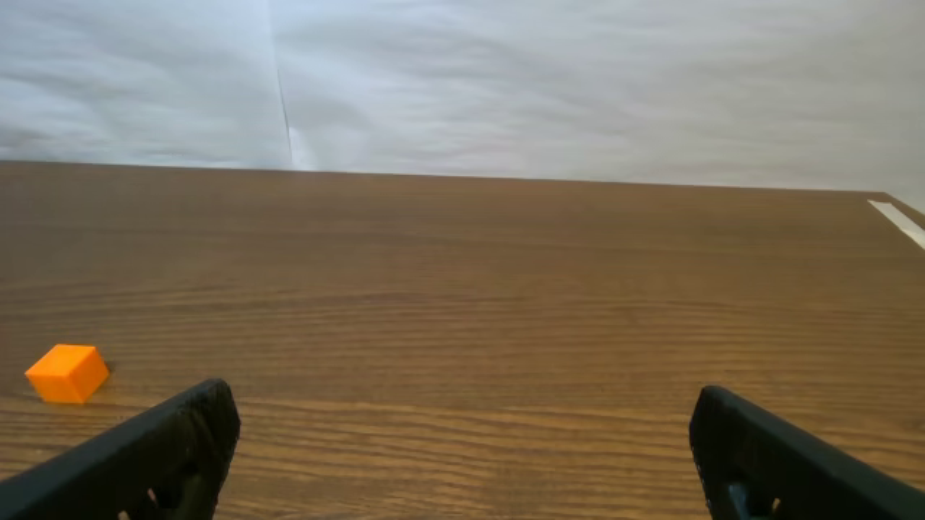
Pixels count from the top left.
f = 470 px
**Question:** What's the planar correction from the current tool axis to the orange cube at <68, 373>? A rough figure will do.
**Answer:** 25 centimeters left, then 13 centimeters down.

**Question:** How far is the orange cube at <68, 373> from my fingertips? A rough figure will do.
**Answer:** Approximately 32 centimeters.

